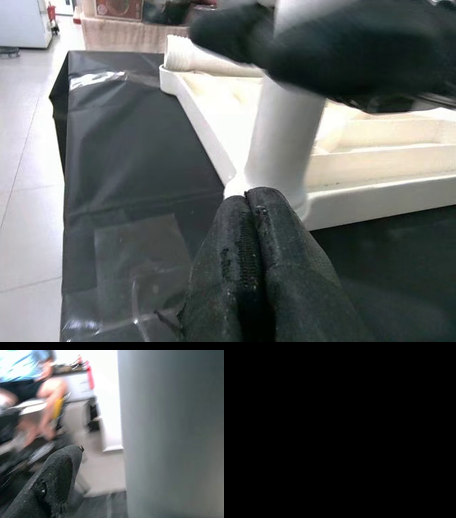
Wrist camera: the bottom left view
Which is farther out, the surface at (189, 399) or the surface at (59, 476)?
the surface at (59, 476)
Which is farther out, the surface at (53, 471) or the surface at (211, 394)?
the surface at (53, 471)
Please tell me the depth of the leg at (171, 434) as seen from the camera.
4.9 centimetres
Can you tell how far the surface at (57, 492) is from the camera?
6.8 centimetres
Are the camera and the surface at (31, 501) separated by more than 3 centimetres?
yes
If I'm looking through this camera, how far away is the surface at (202, 456)?
5.4 centimetres
